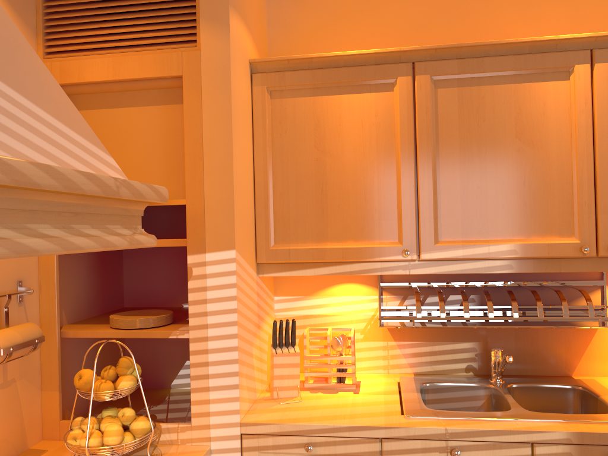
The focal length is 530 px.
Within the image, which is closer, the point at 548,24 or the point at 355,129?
the point at 355,129

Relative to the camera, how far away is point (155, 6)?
178cm

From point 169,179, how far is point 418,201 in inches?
34.7

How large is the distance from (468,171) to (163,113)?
1089 mm

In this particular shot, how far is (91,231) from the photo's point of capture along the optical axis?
3.05 feet

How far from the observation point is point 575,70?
5.94ft

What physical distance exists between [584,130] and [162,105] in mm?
1451

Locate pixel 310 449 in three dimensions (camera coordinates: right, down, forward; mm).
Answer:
(21, 692, 1648)

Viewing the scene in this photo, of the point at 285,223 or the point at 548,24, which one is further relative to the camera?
the point at 548,24

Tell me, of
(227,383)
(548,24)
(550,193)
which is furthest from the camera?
(548,24)

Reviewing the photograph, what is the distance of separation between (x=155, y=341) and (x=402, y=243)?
4.02 feet

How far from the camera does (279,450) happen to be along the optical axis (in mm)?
1686

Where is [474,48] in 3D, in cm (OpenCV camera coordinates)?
(60, -63, 186)

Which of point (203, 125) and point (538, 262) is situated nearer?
point (203, 125)

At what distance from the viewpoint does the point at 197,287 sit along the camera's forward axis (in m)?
1.73

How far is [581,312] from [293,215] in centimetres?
122

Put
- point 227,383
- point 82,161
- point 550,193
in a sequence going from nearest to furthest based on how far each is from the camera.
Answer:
point 82,161, point 227,383, point 550,193

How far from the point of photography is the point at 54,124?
0.94m

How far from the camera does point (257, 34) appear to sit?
2.11 m

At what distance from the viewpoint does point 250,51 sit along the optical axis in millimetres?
1980

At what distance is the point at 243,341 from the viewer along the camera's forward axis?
5.83 feet

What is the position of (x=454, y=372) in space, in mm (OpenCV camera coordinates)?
(625, 600, 2187)

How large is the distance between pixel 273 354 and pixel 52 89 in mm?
1214
